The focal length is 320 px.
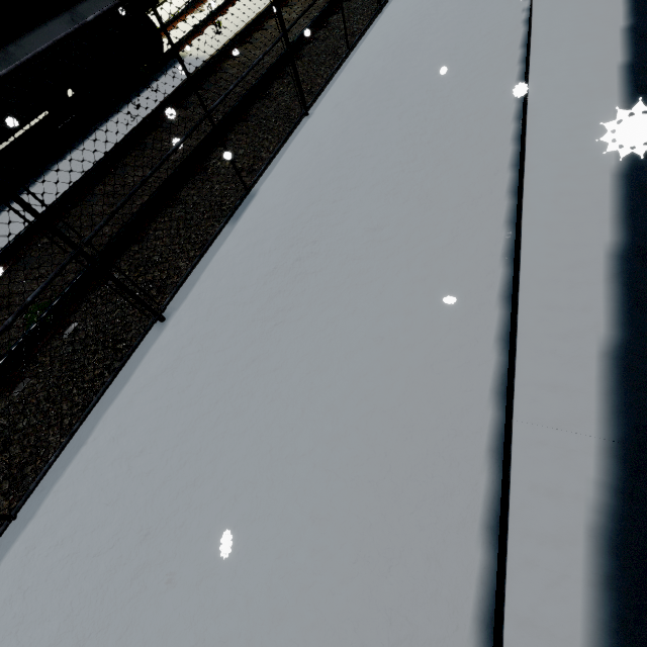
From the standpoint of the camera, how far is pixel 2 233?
5691mm

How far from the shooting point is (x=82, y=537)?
2680mm

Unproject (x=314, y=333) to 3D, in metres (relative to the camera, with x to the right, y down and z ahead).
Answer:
(-0.09, 0.10, 3.41)

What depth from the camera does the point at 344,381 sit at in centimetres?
301

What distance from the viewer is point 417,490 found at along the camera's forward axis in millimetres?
2400

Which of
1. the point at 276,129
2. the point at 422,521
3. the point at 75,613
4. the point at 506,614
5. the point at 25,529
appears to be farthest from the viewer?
the point at 276,129

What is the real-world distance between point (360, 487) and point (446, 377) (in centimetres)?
115

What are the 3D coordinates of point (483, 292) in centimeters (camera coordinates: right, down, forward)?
(155, -30, 314)

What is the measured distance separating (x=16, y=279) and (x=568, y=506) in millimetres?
6642

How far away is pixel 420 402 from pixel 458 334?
29.7 inches

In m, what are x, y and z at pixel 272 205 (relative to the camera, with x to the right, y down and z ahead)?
(-0.67, -1.54, 4.23)

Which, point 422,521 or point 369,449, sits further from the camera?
point 369,449

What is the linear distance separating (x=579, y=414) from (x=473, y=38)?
726 centimetres

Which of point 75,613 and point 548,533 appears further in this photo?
point 75,613

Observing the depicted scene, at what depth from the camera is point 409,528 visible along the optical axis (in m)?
2.29

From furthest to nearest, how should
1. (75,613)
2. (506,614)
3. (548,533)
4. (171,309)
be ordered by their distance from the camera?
(171,309), (75,613), (548,533), (506,614)

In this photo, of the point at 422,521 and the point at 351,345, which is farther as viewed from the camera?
the point at 351,345

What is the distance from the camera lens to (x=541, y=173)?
10.3ft

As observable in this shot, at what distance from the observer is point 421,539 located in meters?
2.23

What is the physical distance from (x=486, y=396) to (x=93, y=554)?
3449mm

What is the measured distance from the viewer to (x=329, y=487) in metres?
2.57

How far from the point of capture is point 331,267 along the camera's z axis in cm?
378

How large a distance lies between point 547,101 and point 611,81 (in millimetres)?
676
